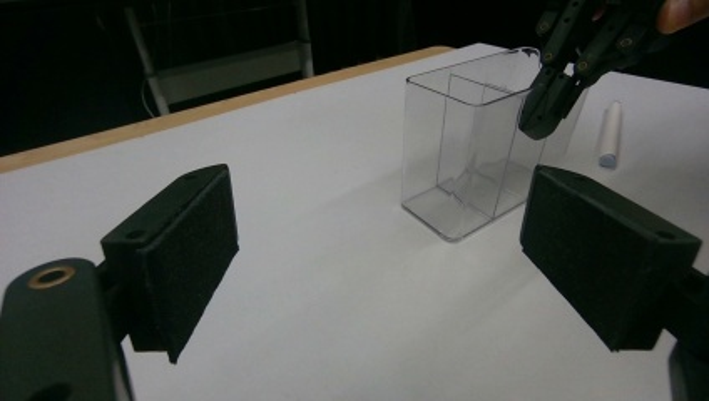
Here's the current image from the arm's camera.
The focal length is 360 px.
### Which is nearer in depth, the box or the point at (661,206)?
the box

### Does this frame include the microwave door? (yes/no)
no

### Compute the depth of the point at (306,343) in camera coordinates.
about 8.0 inches

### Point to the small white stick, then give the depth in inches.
(609,132), 14.2 inches

